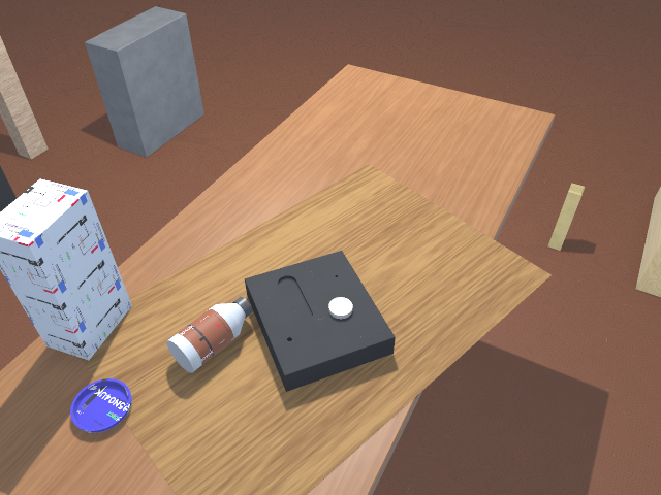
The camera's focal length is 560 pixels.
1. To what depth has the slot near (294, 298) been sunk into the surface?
about 5mm
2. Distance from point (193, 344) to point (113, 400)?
about 128mm
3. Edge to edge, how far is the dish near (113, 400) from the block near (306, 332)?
about 192mm
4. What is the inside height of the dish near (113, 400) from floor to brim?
about 9mm
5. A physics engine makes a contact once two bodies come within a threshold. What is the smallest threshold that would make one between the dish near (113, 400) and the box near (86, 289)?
about 48mm
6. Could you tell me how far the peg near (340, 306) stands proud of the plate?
about 8mm
